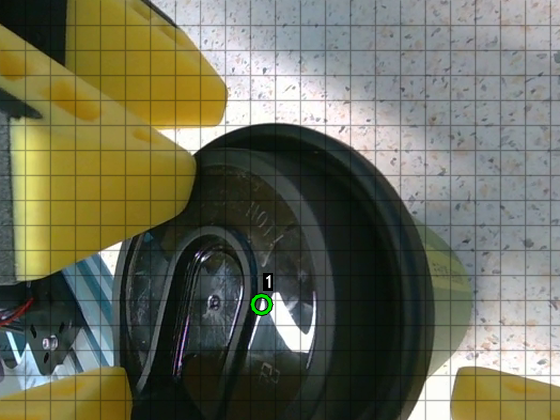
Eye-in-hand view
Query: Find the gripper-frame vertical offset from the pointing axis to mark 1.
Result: up by 2.3 cm
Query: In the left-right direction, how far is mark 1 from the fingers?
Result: left by 0.6 cm
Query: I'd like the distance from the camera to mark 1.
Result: 8.3 cm
